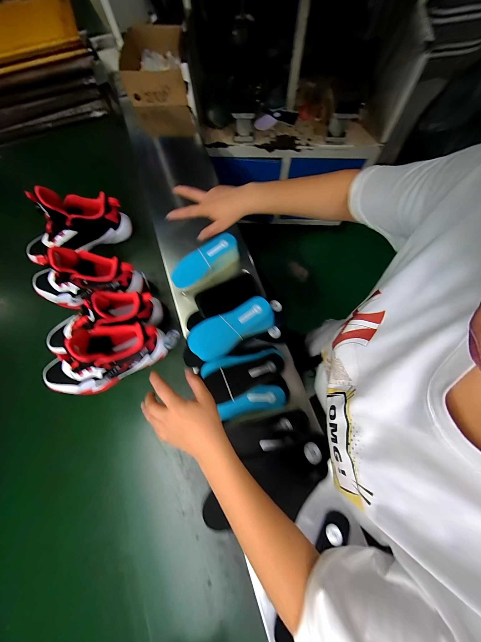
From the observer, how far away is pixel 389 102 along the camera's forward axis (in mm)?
841

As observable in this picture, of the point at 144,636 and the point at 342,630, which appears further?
the point at 144,636

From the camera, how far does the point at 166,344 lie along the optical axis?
54.9cm

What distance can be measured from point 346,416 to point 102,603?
0.632 meters

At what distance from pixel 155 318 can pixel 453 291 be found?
1.772 ft

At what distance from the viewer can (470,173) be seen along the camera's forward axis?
177 millimetres

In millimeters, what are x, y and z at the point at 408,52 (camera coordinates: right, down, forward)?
(593, -946, 772)

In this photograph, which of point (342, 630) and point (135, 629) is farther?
point (135, 629)

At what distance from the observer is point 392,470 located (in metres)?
0.191

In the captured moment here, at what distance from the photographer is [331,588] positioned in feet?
0.647

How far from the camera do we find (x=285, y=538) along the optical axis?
23.2cm

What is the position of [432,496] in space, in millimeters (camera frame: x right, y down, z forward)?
(145, 133, 166)

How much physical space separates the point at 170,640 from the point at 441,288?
745 mm

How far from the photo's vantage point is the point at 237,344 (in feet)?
1.708

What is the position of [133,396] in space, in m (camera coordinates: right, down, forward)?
(-0.275, 0.193, 0.561)

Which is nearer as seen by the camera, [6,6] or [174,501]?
[174,501]

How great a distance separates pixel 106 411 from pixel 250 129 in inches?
42.61

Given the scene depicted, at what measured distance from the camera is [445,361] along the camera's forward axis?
0.172 meters

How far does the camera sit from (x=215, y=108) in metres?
0.845

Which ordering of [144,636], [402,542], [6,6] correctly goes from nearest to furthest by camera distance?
1. [402,542]
2. [144,636]
3. [6,6]

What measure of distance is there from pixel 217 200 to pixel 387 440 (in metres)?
0.402

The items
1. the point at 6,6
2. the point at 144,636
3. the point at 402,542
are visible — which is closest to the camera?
the point at 402,542

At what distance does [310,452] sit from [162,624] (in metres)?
0.454
